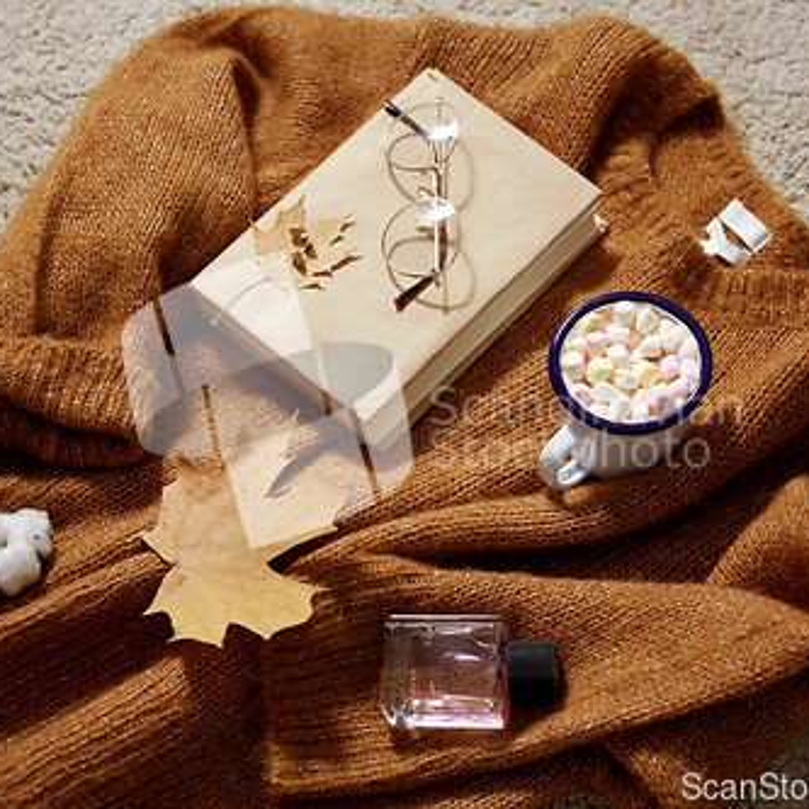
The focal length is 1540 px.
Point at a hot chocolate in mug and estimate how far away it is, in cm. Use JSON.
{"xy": [623, 387], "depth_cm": 83.0}
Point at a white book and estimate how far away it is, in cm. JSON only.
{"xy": [365, 290], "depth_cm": 92.2}
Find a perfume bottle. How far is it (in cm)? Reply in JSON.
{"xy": [462, 671], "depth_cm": 86.4}
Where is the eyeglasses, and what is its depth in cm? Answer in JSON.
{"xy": [431, 207], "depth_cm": 92.9}
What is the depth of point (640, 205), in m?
0.98
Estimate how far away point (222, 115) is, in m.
0.97
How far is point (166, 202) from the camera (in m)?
0.94
